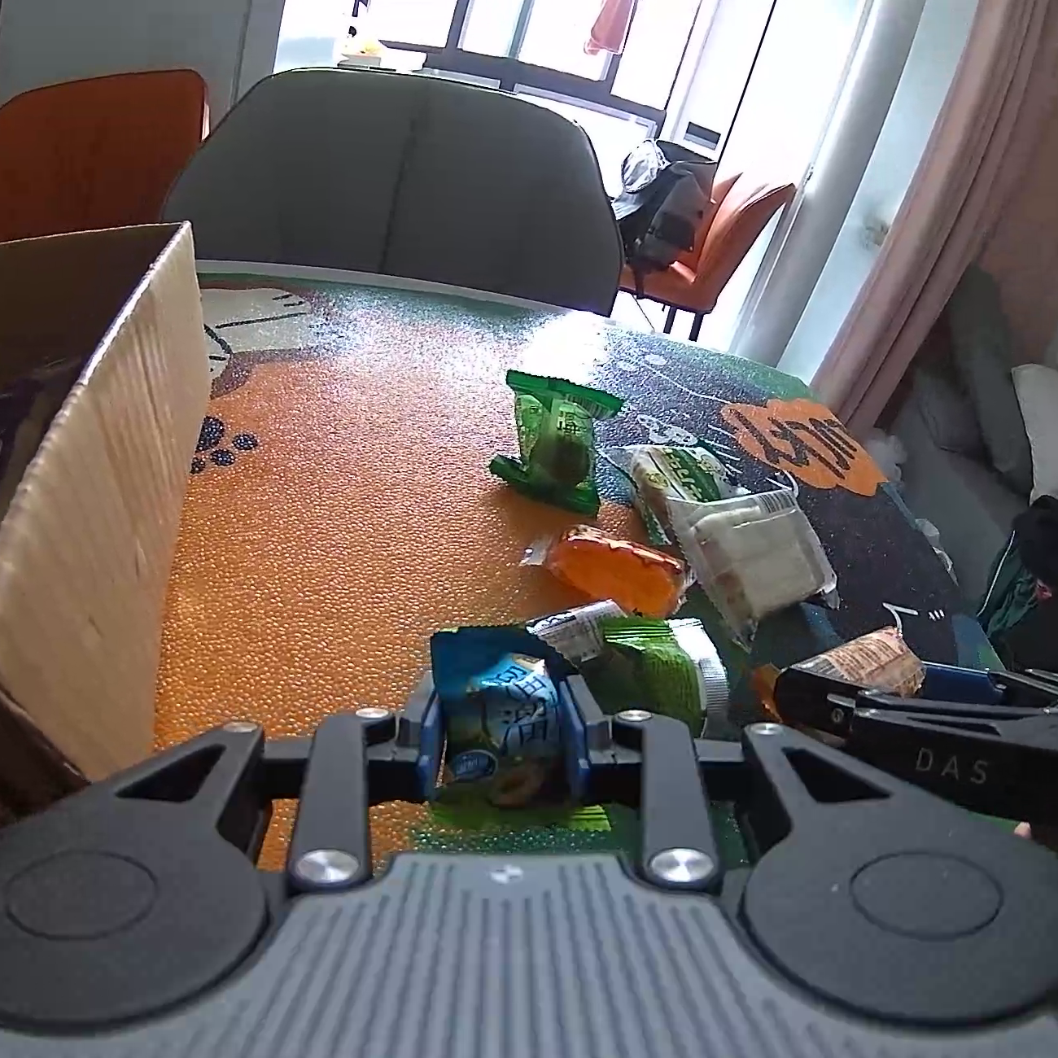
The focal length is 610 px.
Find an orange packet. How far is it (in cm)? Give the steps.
Pixel: (614, 568)
Opposite edges: (533, 542), (682, 596)
Apparent size = √((682 − 533)² + (596 − 542)²) = 158 px
Actual size ≈ 6.5 cm
Depth = focal length × actual size ÷ apparent size = 610 × 6.5 ÷ 158 = 25.1 cm
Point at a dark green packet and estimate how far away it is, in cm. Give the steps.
Pixel: (559, 440)
Opposite edges: (539, 499), (566, 380)
Apparent size = √((566 − 539)² + (499 − 380)²) = 122 px
Actual size ≈ 5.6 cm
Depth = focal length × actual size ÷ apparent size = 610 × 5.6 ÷ 122 = 28.0 cm
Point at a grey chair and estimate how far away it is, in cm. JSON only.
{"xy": [399, 180], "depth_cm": 55.3}
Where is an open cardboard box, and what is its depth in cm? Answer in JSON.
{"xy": [98, 522], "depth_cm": 10.5}
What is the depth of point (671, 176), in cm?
150.7
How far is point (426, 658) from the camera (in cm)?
20.2
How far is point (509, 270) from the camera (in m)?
0.580
